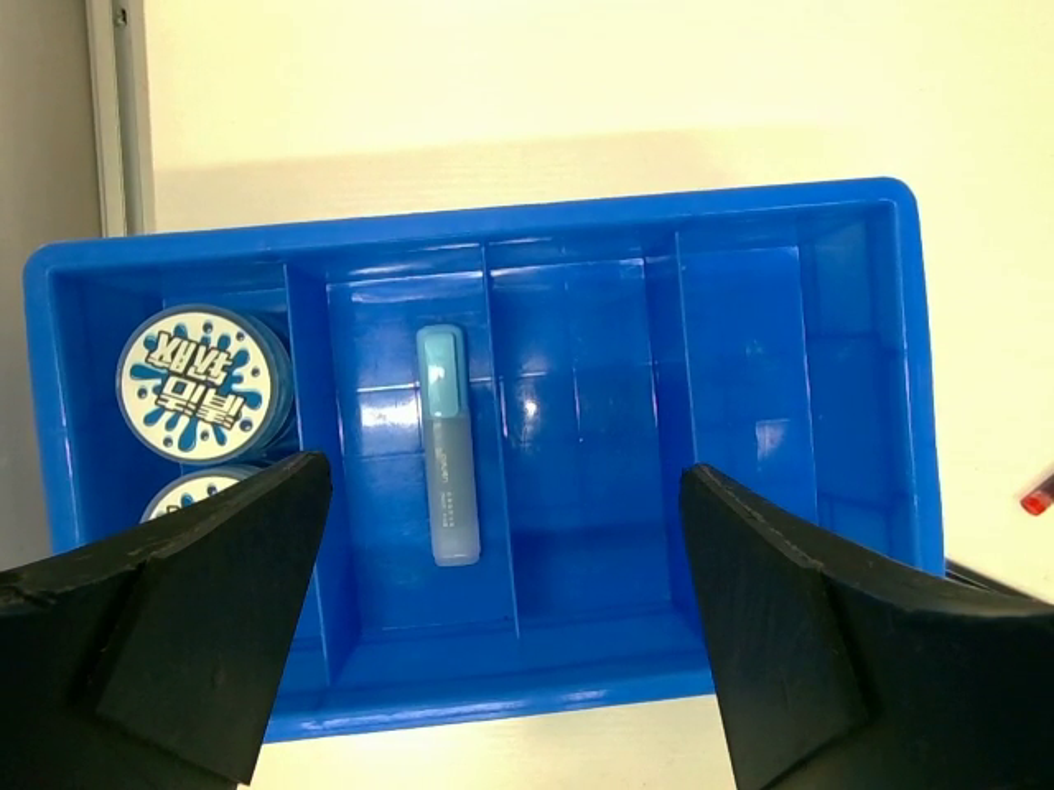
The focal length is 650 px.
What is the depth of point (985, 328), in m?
0.343
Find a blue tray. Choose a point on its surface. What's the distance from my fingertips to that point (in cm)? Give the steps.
Where the fingertips would meet: at (500, 473), depth ≈ 14.9 cm
Blue tray: at (736, 329), depth ≈ 33.4 cm
Forward = object depth - fingertip depth = 33.4 - 14.9 = 18.5 cm
Right of the fingertips ≈ 11.4 cm
Down from the fingertips ≈ -5.3 cm
Distance = √(forward² + right² + down²) = √(18.5² + 11.4² + (-5.3)²) = 22.4 cm
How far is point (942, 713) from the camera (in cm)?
5.8
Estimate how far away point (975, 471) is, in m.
0.346
